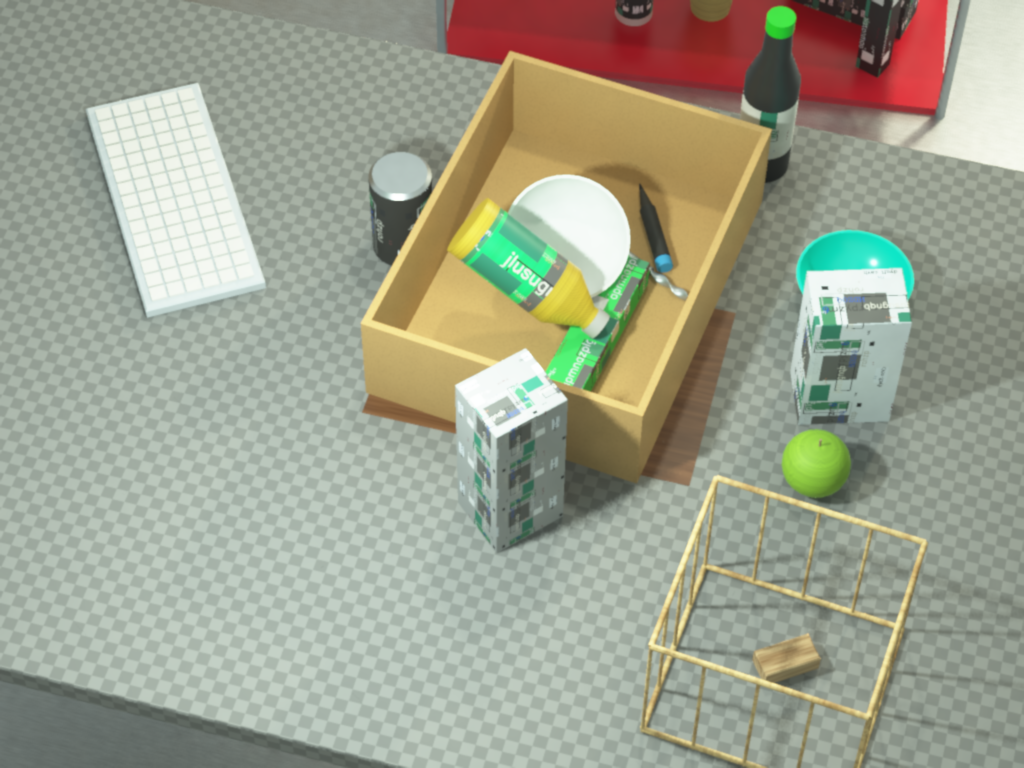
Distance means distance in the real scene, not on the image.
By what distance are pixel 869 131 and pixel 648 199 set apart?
4.190ft

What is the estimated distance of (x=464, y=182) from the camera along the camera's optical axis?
261.7cm

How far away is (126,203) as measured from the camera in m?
2.66

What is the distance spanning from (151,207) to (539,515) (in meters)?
0.58

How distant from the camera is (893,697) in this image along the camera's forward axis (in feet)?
7.66

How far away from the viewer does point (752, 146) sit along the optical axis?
8.574ft

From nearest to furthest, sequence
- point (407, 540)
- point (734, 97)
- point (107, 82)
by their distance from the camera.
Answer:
point (407, 540)
point (107, 82)
point (734, 97)

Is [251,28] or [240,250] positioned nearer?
[240,250]

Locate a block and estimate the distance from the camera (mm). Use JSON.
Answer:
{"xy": [786, 659], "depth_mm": 2334}

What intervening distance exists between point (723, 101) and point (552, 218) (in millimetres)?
1372

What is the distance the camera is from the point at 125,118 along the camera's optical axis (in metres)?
2.73

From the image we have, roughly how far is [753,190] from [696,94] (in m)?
1.32

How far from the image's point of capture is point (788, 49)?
8.396 feet

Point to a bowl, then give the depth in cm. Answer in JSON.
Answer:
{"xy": [578, 225], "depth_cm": 258.6}

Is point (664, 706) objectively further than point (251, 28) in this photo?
No

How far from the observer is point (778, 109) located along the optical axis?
260.8cm

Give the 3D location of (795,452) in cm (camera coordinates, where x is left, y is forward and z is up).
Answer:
(-28.2, 243.0, -6.8)

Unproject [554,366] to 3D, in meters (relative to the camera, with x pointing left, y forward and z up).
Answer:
(-0.044, 2.510, 0.018)

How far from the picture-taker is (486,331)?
2.58 metres
